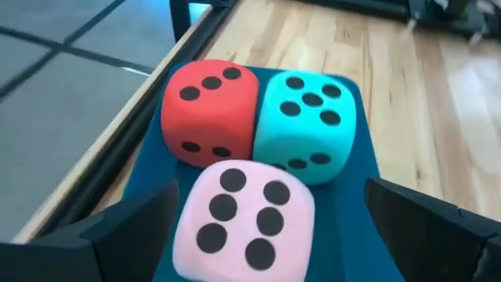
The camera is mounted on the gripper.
Prompt: in this photo, which way does the red die @ x=209, y=102 have to slide to end up at the turquoise die @ x=307, y=124: right or left?
1) left
2) right
Response: 2)

Prompt: For the pink die @ x=244, y=235 to end up at the teal tray @ x=350, y=258, does it shift right or left?
1) left
2) right
Response: 2)

Prompt: With respect to the picture, does the teal tray @ x=350, y=258 head down or up to reach the red die @ x=209, y=102?
1) down
2) up
Response: 2)

Prompt: Is the red die @ x=209, y=102 less broad than 3.1 cm?
1) No
2) Yes
Response: 1)

Prompt: If the gripper picked up the teal tray @ x=350, y=258, would it bring it closer to the camera or farther from the camera to place it at the pink die @ x=244, y=235?
1) farther
2) closer
Response: 2)

